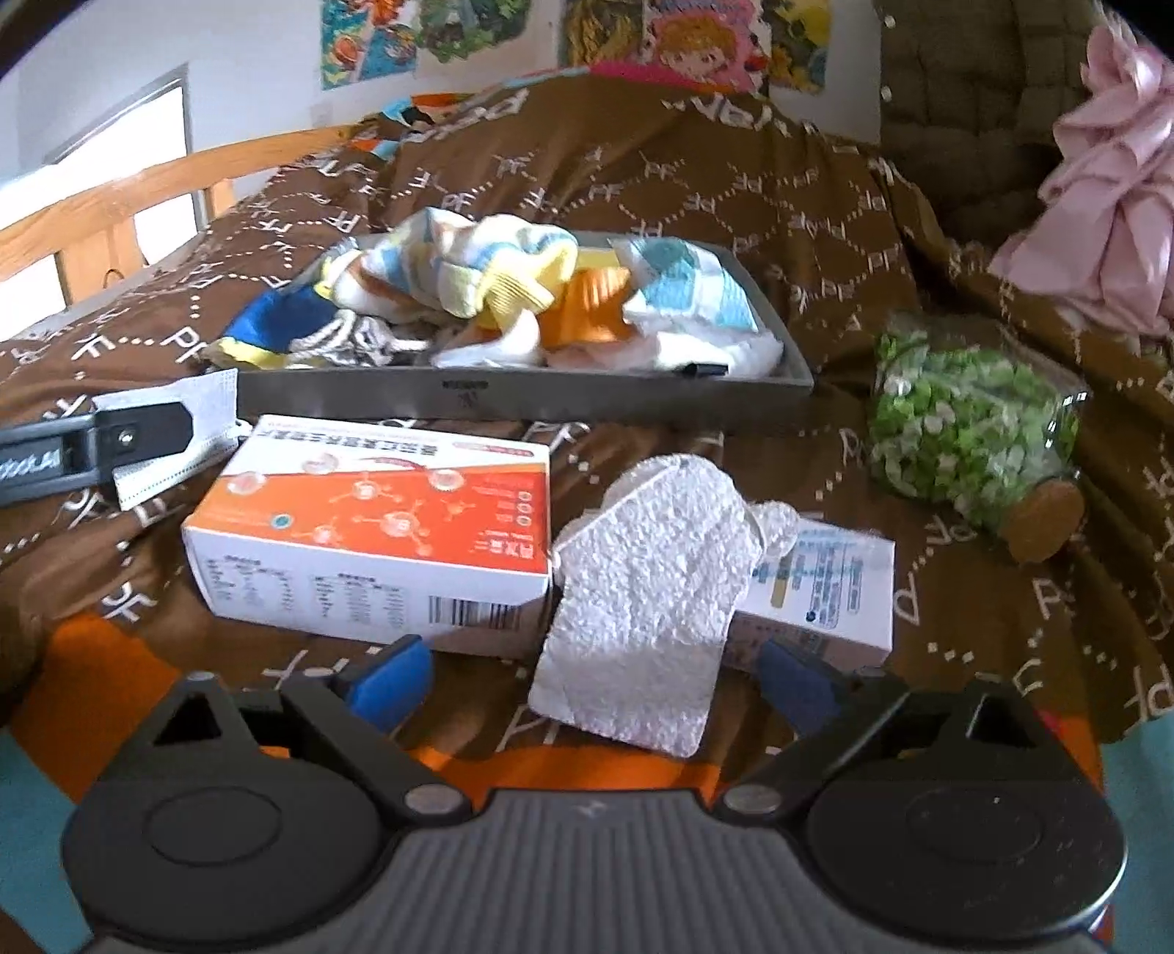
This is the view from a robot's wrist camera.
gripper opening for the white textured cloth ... 2 in
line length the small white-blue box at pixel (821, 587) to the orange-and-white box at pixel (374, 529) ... 6 in
